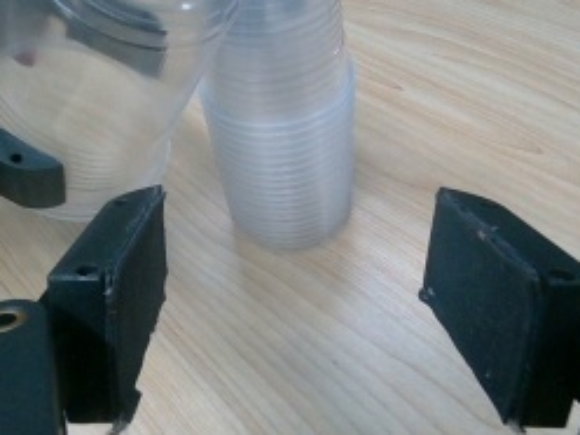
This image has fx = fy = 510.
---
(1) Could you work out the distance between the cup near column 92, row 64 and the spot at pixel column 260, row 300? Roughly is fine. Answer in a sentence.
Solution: I'd say 17 cm.
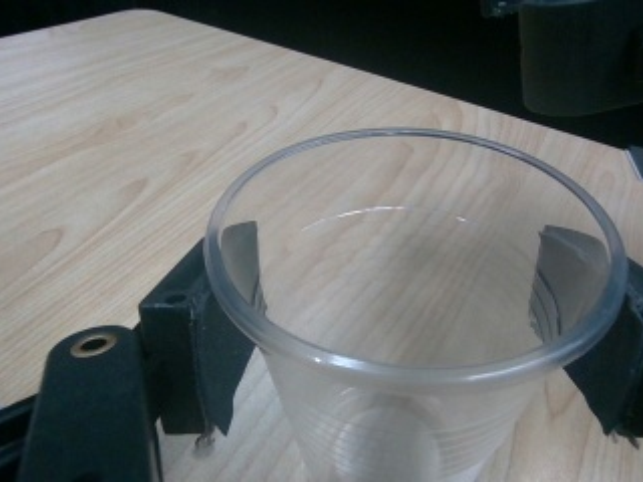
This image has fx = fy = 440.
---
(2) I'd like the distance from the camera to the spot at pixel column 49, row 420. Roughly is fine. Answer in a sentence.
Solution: I'd estimate 6 cm.
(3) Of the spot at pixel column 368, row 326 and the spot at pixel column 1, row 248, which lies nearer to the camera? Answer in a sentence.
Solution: Pretty sure it's the spot at pixel column 368, row 326.
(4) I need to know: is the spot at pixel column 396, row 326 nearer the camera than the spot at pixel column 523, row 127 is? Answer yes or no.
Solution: Yes.
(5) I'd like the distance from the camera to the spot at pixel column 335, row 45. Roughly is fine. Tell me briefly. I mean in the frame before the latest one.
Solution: Depth: 20 cm.
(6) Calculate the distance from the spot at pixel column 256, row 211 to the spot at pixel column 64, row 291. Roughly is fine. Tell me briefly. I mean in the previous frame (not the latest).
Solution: About 19 cm, straight-line.
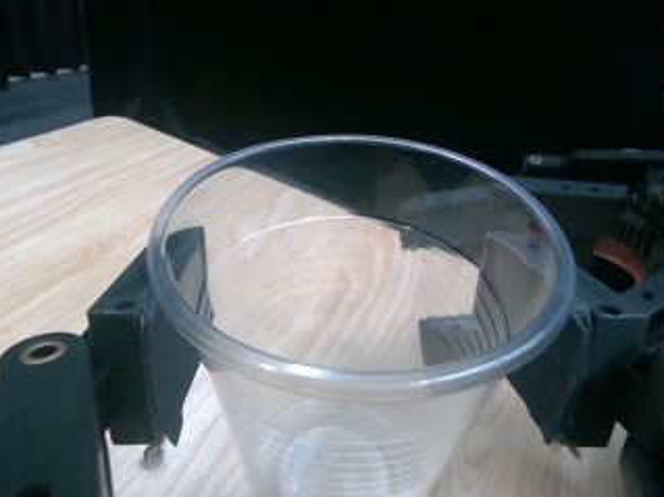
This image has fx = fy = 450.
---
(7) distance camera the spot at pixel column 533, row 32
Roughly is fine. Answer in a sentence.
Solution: The camera is 76 cm from the spot at pixel column 533, row 32.
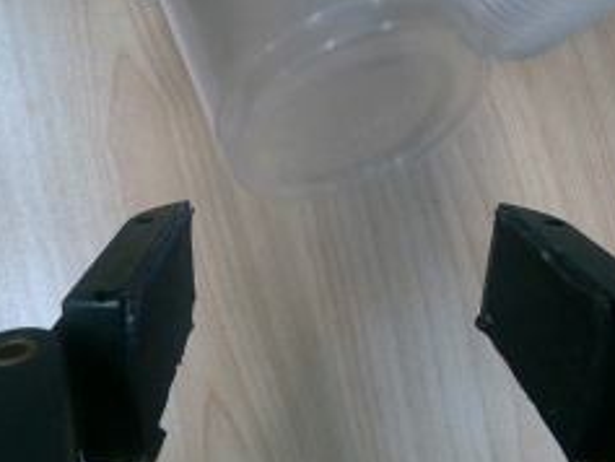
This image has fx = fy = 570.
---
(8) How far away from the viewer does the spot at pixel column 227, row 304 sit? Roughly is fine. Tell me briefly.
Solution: Somewhere near 21 cm.
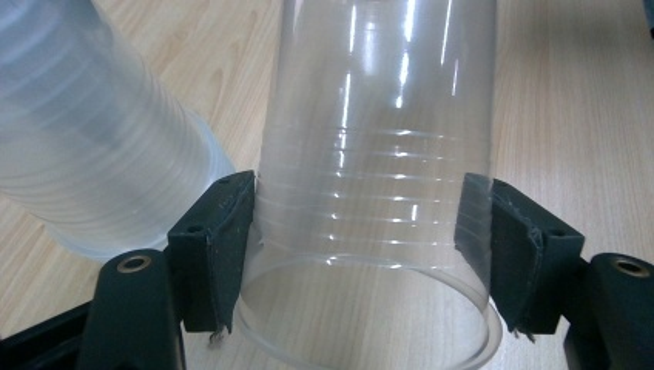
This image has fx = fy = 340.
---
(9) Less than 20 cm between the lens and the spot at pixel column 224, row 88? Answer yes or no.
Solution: No.
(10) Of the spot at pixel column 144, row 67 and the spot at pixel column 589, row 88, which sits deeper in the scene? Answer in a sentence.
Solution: The spot at pixel column 589, row 88 is farther.
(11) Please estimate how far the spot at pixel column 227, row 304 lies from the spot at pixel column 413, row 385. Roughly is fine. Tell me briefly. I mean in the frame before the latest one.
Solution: Around 8 cm.
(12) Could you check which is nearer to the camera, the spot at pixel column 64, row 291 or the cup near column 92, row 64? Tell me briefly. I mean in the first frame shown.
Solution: Going with the spot at pixel column 64, row 291.
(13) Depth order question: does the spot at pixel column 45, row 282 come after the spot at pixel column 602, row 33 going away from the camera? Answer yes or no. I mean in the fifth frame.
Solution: No.
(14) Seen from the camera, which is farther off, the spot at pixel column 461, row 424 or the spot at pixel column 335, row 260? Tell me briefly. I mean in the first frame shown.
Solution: the spot at pixel column 335, row 260
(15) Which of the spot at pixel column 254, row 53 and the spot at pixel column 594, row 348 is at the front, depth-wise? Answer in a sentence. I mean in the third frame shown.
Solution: The nearer one is the spot at pixel column 594, row 348.
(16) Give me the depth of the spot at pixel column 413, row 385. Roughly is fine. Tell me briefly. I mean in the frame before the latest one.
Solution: Roughly 22 cm from the viewpoint.
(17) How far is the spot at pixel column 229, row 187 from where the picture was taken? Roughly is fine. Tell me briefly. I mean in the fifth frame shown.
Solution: Roughly 9 cm.
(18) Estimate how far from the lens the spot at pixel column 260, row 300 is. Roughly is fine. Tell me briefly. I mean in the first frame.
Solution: 26 cm, roughly.
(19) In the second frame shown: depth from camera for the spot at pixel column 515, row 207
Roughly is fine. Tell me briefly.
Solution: 10 cm from the camera.
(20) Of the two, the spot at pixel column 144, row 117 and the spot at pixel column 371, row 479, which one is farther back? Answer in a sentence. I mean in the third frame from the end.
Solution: The farther one is the spot at pixel column 144, row 117.
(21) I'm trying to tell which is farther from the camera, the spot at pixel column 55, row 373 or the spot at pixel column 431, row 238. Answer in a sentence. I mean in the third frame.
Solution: My answer is the spot at pixel column 431, row 238.
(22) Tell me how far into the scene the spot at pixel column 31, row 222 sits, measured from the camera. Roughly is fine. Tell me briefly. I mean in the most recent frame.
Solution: 23 cm from the camera.
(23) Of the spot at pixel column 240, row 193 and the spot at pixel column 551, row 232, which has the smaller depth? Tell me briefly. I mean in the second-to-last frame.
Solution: Going with the spot at pixel column 551, row 232.
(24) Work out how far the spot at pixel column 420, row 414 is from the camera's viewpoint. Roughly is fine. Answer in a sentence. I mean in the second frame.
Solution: That's 6 cm.
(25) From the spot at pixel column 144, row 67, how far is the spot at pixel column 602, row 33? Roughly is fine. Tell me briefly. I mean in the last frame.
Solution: approx 35 cm
